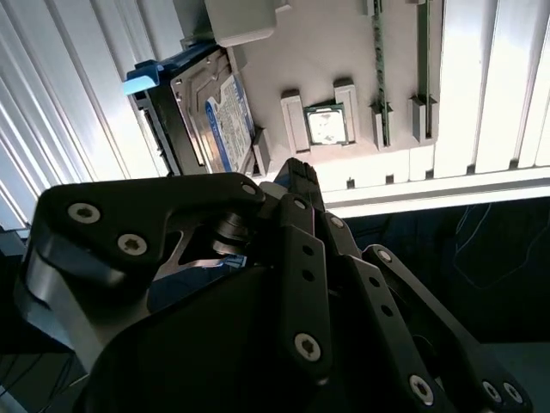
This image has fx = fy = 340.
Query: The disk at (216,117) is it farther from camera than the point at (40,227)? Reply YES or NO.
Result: YES
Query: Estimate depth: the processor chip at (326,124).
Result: 0.310 m
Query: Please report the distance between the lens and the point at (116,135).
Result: 0.349 m
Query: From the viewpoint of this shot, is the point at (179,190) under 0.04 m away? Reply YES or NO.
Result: NO
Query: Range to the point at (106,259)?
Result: 0.066 m
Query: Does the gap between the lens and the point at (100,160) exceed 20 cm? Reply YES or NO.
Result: YES
